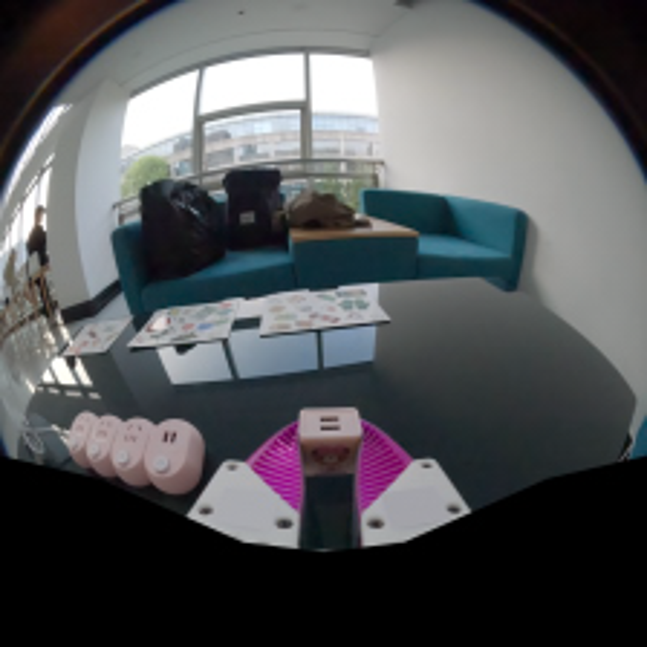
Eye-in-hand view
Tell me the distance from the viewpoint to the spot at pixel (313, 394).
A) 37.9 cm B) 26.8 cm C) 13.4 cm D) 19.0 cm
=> B
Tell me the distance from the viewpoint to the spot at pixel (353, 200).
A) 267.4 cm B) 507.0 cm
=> A
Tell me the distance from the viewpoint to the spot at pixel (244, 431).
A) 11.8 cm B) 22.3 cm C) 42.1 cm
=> B
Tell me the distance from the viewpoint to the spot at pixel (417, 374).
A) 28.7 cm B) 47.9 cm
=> A
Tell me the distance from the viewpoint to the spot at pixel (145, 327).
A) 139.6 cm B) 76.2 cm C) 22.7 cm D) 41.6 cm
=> D
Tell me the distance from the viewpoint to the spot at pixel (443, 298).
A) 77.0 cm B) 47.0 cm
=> B
